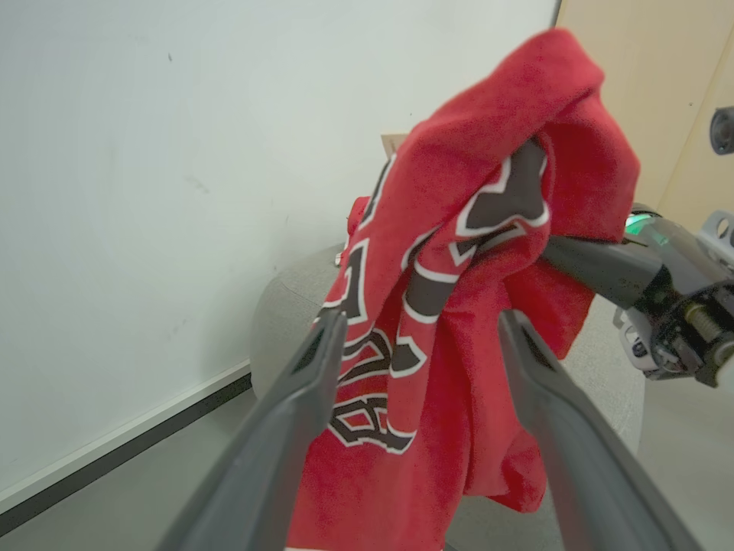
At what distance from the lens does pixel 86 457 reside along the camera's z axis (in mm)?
580

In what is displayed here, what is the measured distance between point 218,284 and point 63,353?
22.6 cm

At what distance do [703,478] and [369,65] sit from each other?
111.3 centimetres

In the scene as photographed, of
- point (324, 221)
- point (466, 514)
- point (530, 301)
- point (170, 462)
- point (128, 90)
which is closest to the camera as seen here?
point (530, 301)

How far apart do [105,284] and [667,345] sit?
0.613m

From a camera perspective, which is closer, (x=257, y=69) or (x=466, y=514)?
(x=466, y=514)

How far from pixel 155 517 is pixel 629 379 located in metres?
0.713

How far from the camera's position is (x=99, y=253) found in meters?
0.515

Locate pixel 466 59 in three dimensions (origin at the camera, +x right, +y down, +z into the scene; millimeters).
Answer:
(280, -607, 1037)

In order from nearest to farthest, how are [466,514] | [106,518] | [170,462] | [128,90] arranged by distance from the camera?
[466,514], [128,90], [106,518], [170,462]

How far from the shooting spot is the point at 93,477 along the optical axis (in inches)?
23.33

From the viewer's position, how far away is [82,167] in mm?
473

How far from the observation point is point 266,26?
58.4 centimetres

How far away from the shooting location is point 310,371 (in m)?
0.087

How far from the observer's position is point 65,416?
21.36 inches

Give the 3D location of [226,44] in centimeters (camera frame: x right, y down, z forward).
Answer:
(-19.4, -32.2, 55.0)

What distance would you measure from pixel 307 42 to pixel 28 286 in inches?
20.85

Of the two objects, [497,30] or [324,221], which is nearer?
[324,221]

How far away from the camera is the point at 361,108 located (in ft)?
2.593

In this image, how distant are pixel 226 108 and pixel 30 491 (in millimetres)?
603

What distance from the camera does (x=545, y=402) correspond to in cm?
6.8

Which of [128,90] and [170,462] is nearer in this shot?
[128,90]

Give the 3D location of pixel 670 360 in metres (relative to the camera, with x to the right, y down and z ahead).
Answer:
(0.128, 0.036, 0.140)
